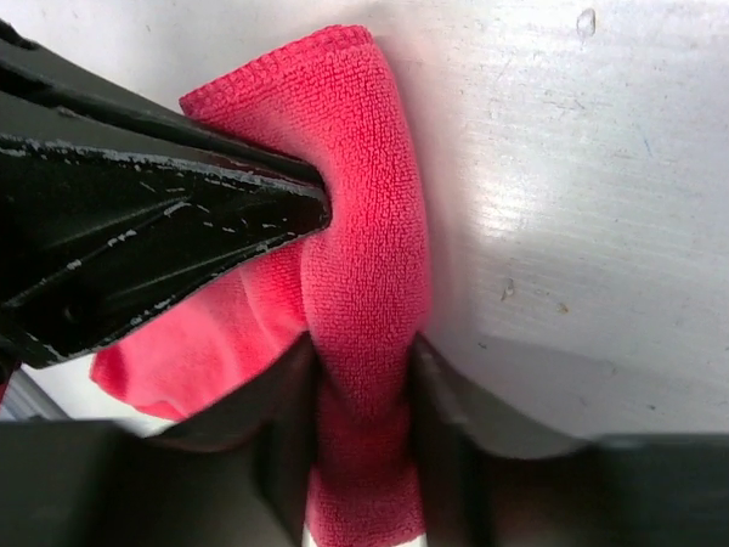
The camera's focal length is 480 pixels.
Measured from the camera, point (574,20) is 4.1 inches away.
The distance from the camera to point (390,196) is 4.8 inches.
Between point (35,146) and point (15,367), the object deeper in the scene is point (15,367).
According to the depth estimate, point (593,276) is 4.5 inches from the camera.
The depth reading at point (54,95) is 4.1 inches.
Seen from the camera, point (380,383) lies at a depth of 4.9 inches.
